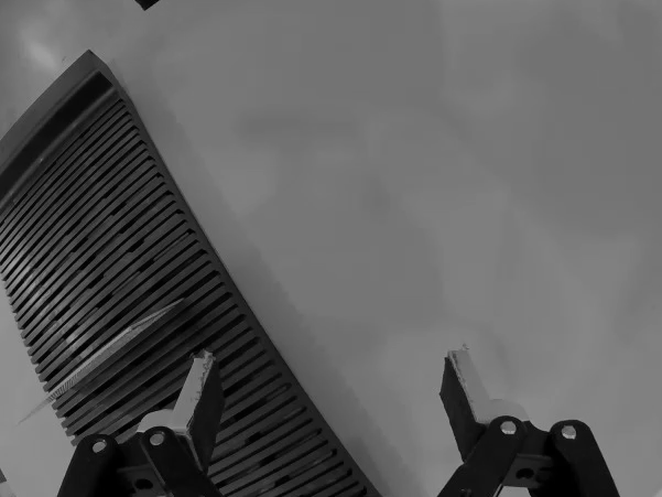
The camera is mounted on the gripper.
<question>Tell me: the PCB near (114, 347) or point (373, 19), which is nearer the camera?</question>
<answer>The PCB near (114, 347)</answer>
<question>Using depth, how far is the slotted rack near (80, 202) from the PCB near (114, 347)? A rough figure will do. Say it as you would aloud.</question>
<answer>Eleven centimetres</answer>
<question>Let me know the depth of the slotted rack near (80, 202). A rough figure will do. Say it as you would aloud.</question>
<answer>Twenty-five centimetres</answer>
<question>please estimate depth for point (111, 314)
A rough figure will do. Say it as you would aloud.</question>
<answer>Twenty-four centimetres</answer>
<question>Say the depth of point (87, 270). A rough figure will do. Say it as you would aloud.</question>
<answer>Twenty-four centimetres</answer>
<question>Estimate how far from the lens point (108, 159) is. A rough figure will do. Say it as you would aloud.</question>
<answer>Twenty-six centimetres</answer>
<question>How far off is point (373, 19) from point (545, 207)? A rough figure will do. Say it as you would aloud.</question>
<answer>Nineteen centimetres</answer>
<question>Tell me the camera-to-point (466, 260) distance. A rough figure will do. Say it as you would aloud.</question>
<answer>Twenty-four centimetres</answer>
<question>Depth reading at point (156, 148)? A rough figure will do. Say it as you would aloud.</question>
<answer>Twenty-seven centimetres</answer>
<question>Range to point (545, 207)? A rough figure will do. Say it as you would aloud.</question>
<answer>Twenty-four centimetres</answer>
